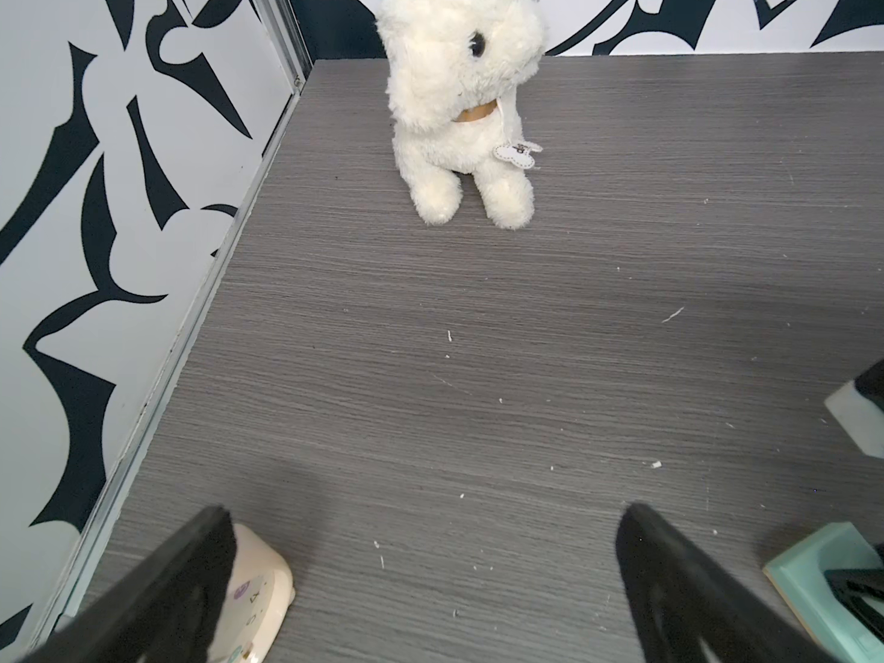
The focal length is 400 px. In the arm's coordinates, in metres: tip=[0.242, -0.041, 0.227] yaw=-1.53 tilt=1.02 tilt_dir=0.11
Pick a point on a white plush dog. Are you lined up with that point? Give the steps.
White plush dog: pixel (460, 19)
Spot straight below the gripper: (454, 551)
Gap right in the picture ≈ 0.026 m
Gap up in the picture ≈ 0.261 m
Picture right, in the arm's axes = (cos(yaw), sin(yaw)) = (cos(-1.53), sin(-1.53)) = (0.041, -0.999)
Picture up, in the arm's axes = (-sin(yaw), cos(yaw)) = (0.999, 0.041)
Move = gap right * picture right + gap up * picture up = 0.026 * (0.041, -0.999) + 0.261 * (0.999, 0.041) = (0.262, -0.015) m
Goal = tip + move = (0.242, -0.041) + (0.262, -0.015) = (0.504, -0.056) m
Length of the move = sqrt(0.262^2 + (-0.015)^2) = 0.262 m
Lined up (within 0.02 m)? 0.262 >= 0.02, so no
